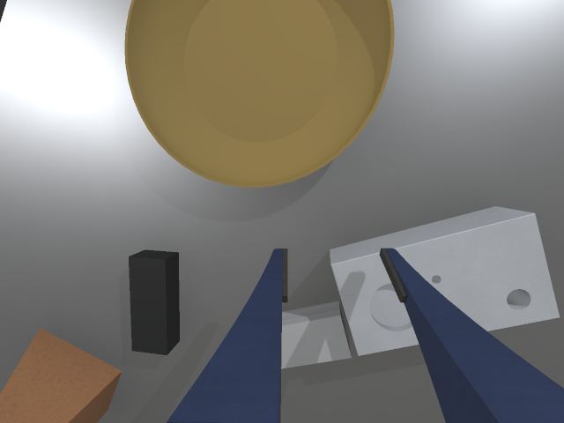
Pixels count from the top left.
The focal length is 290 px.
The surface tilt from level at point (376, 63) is 40°.
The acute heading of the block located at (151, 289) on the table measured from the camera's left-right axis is 88°.
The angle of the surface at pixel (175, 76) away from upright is 66°.
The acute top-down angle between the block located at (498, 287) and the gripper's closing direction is 17°.
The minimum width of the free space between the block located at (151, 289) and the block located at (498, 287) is 11.0cm.
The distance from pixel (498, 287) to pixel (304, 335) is 11.1cm.
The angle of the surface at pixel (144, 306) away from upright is 90°.
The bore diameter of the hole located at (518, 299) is 1.1cm.
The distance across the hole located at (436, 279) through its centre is 0.5cm.
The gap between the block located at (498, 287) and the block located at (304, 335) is 0.4cm.
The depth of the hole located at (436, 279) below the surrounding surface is 0.4cm.
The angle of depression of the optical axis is 79°.
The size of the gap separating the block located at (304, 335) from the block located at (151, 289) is 6.0cm.
